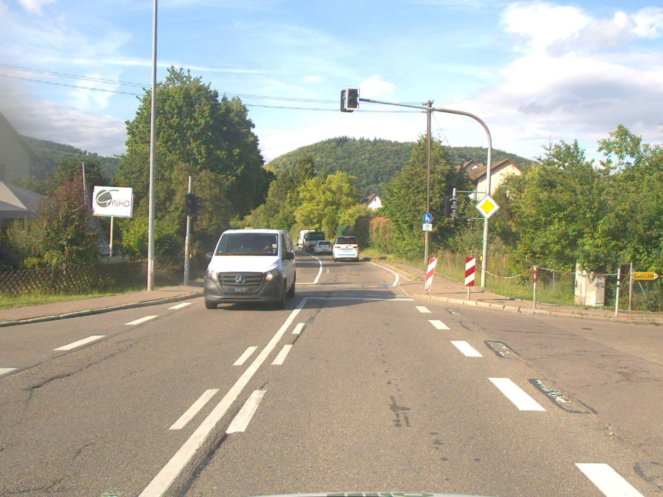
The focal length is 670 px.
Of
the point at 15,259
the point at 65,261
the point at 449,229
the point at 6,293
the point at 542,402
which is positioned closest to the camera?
the point at 542,402

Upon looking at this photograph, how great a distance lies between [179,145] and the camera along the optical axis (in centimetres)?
6057

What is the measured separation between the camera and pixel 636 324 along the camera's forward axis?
15.3m

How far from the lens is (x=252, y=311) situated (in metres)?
15.4

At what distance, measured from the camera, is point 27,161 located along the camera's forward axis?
48391 mm

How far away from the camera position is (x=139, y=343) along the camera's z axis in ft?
34.7

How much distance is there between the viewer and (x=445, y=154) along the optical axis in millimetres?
46114

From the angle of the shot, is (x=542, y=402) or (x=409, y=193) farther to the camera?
(x=409, y=193)

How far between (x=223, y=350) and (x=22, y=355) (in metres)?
2.83

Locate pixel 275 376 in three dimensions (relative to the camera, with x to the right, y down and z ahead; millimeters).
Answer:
(-648, 1416, 7782)

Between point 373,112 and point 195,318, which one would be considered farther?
point 373,112

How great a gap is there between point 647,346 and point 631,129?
10357 millimetres

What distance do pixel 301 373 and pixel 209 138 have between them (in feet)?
180

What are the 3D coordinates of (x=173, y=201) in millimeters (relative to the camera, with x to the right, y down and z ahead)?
(-9270, -2593, 39342)

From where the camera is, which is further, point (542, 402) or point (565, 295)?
point (565, 295)

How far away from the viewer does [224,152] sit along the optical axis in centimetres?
6125

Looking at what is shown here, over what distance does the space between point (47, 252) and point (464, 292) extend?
1363 centimetres

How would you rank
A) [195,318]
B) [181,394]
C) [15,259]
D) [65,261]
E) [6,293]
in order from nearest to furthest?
[181,394]
[195,318]
[6,293]
[65,261]
[15,259]

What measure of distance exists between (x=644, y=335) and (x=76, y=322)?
1130 centimetres

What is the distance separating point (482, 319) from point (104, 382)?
8749 millimetres

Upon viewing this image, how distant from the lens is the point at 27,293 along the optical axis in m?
18.8

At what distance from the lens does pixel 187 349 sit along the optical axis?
9.95 meters

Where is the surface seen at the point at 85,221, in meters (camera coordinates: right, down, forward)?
(-7.67, -0.81, 21.05)
